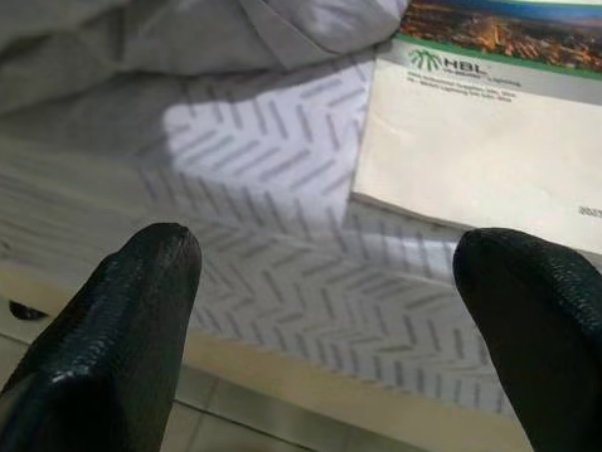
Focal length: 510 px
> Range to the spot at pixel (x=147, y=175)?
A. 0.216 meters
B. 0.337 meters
B. 0.337 meters
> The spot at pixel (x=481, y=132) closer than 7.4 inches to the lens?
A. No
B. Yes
A. No
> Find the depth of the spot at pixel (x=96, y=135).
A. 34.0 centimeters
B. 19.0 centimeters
A. 34.0 centimeters
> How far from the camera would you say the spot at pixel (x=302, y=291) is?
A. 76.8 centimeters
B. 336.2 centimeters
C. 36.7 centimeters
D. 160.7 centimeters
C. 36.7 centimeters
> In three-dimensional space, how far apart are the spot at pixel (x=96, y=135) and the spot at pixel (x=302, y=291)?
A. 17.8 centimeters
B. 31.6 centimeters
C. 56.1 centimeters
A. 17.8 centimeters
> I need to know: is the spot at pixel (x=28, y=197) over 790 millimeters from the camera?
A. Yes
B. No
B. No
